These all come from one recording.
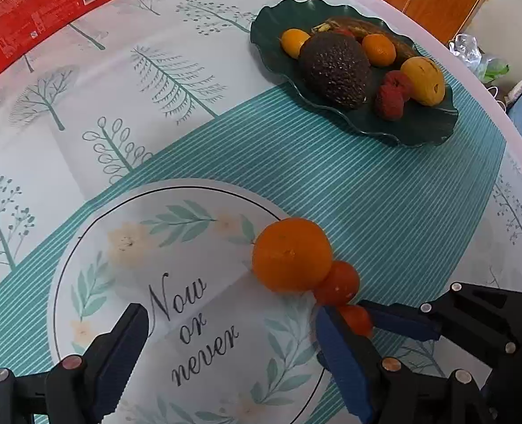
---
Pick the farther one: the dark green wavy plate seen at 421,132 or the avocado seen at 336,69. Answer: the dark green wavy plate
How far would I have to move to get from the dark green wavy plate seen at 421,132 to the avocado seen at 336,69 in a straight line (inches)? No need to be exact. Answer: 4 in
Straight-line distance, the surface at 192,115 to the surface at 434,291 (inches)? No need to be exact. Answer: 10 in
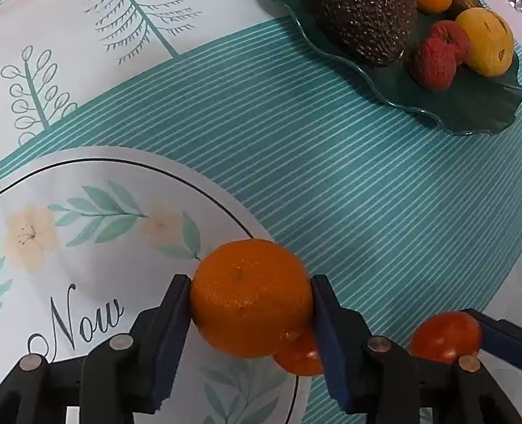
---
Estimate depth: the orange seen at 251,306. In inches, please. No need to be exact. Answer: 4 in
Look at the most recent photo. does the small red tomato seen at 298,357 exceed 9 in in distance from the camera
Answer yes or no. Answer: no
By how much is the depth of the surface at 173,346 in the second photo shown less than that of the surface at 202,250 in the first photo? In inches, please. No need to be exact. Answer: 3 in
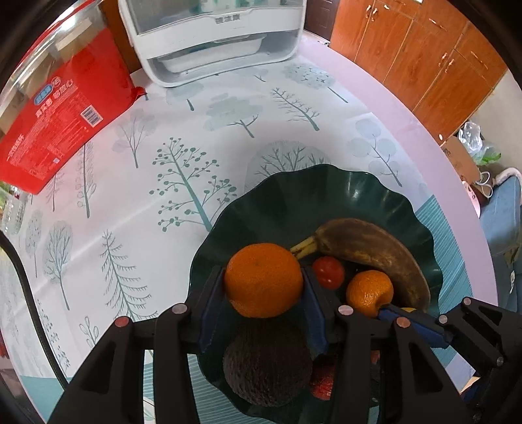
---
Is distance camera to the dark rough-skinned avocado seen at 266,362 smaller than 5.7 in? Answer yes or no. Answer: yes
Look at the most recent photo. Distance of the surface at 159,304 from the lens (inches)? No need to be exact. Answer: 6 in
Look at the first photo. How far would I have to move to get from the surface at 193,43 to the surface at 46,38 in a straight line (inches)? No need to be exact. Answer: 10 in
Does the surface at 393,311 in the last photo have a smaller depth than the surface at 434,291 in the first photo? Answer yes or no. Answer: yes
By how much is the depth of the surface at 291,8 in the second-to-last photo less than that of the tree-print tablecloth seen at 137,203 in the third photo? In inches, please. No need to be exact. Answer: 2 in
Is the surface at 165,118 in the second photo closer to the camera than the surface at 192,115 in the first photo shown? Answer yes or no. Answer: yes
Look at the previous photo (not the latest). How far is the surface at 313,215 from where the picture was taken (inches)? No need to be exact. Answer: 6 in
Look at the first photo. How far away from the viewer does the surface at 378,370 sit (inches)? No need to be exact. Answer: 3 in
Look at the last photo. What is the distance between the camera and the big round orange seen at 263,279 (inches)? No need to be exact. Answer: 4 in
